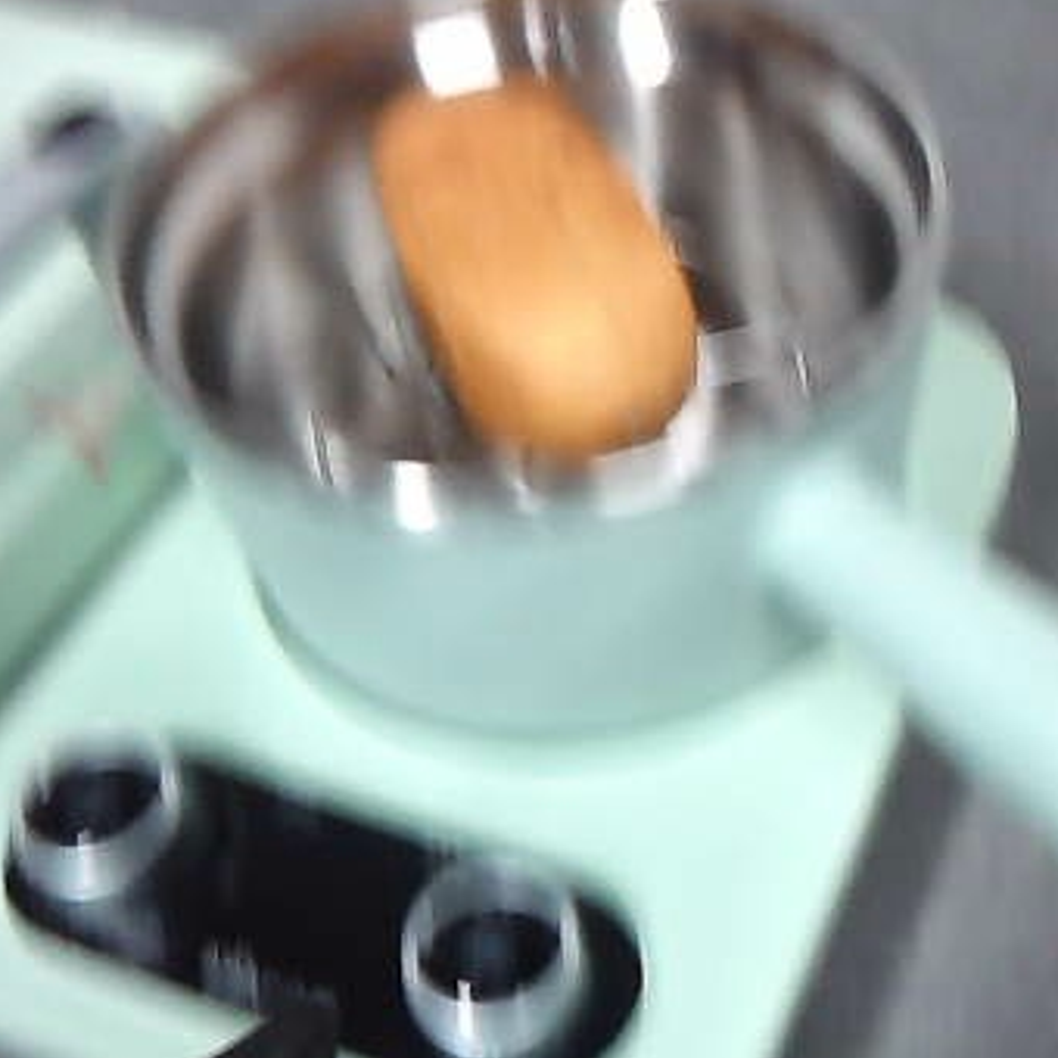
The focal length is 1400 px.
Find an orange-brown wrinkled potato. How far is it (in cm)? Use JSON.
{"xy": [546, 287], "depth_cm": 26.8}
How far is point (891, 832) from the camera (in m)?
0.34
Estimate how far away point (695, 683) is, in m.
0.28
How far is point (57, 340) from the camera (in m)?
0.31
